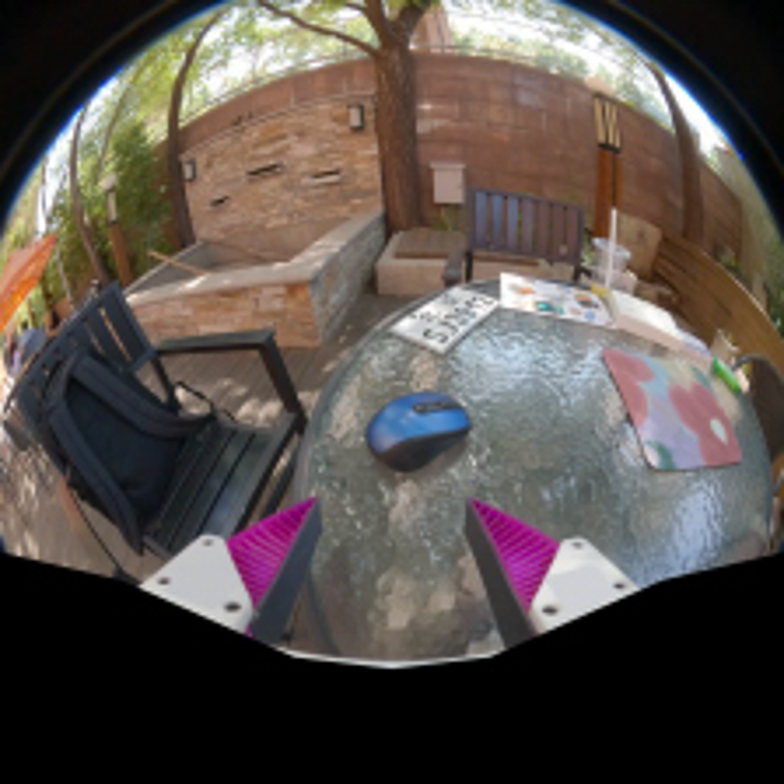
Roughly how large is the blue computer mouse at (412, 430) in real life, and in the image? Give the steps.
True size ≈ 8.1 cm
Endpoints: (376, 456), (453, 401)
Size in pixels = √((453 - 376)² + (456 - 401)²) = 95 px
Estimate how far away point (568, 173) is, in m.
2.158
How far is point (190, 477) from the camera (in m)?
0.579
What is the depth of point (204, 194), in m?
2.650
